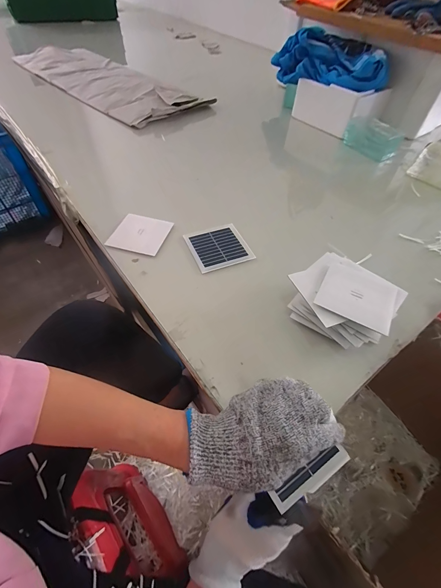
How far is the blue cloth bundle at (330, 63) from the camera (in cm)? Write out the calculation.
Opposite edges: (271, 57), (389, 68)
Real size ≈ 32.2 cm
Apparent size = √((389 - 271)² + (68 - 57)²) = 119 px
Focal length ≈ 280 px
Depth = focal length × real size / apparent size = 280 × 32.2 / 119 = 75.8 cm
